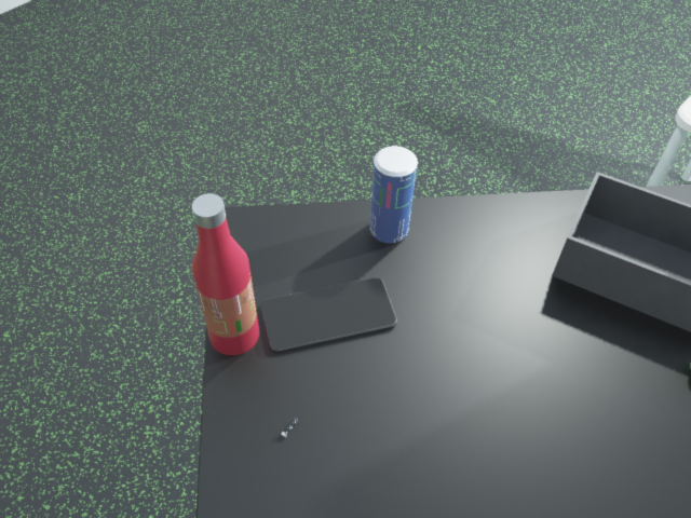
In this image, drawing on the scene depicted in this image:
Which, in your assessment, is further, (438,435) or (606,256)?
(606,256)

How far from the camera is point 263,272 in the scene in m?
0.912

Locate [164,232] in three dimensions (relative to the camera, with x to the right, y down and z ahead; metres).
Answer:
(-0.479, -0.070, 1.853)

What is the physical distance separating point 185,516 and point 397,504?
808 mm

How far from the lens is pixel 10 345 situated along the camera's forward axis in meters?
1.632

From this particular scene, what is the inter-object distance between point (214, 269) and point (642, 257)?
1.883 ft

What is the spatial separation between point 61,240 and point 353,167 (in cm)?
81.8

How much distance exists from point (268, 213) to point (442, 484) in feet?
1.434

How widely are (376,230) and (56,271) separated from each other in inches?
44.91

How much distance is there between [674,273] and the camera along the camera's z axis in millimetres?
916

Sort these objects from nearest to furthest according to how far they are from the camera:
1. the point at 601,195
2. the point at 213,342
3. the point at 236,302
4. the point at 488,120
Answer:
the point at 236,302, the point at 213,342, the point at 601,195, the point at 488,120

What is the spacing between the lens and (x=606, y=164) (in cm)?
203.8

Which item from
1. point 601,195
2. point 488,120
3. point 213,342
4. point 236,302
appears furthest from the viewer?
point 488,120

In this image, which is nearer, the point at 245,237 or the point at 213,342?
the point at 213,342

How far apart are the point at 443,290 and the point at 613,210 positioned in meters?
0.268

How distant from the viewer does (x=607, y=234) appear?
0.956 meters

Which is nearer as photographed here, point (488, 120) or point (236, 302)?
point (236, 302)

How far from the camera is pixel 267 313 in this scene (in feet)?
2.829

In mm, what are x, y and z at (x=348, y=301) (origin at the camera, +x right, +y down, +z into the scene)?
(3, 53, 875)

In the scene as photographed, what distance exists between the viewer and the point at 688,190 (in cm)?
101.5

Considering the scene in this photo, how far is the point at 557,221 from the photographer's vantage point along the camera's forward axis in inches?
38.34

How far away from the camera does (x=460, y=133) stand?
211.3 cm

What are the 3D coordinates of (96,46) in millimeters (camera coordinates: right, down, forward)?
(-838, -715, 2355)
